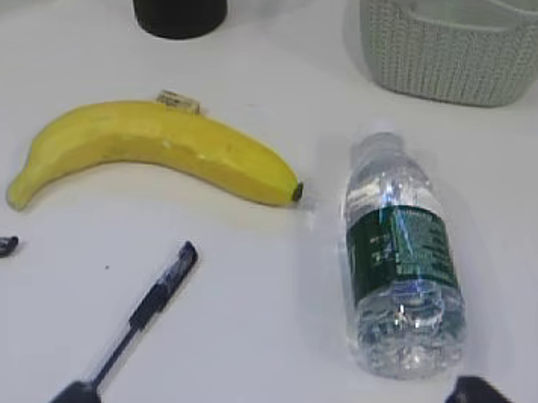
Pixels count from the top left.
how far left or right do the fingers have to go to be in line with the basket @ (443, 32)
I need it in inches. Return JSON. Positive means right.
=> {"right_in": 5.0}
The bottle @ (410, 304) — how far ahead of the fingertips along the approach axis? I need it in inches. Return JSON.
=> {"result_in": 9.4}
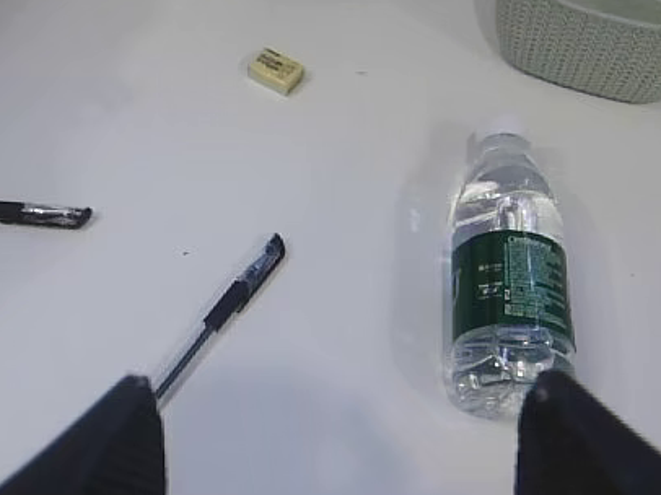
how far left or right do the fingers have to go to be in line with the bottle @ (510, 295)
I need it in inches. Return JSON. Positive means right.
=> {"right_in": 3.5}
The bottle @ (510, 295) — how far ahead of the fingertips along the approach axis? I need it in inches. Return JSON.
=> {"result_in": 9.3}
